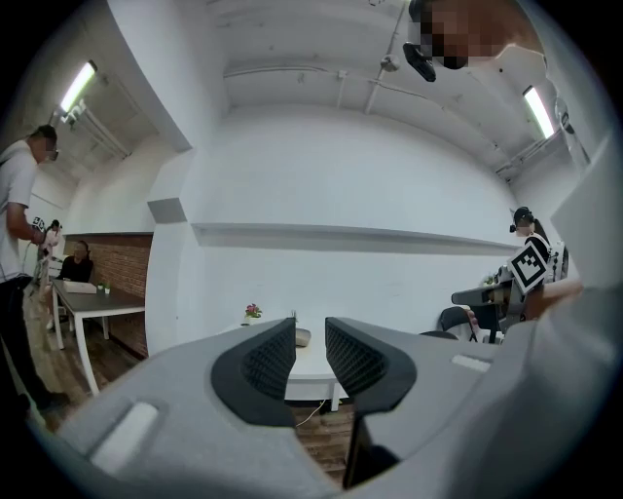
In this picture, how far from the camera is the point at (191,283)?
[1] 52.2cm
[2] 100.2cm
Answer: [2]
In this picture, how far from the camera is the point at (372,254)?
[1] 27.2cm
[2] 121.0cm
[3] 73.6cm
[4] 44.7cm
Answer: [2]
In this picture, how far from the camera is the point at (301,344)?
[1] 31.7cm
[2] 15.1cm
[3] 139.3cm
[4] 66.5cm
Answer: [4]
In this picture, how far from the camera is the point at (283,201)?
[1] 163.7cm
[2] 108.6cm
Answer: [2]
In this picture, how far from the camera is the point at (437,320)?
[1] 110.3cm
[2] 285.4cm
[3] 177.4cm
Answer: [1]
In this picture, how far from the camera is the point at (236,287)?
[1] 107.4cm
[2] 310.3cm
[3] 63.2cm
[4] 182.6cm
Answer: [1]
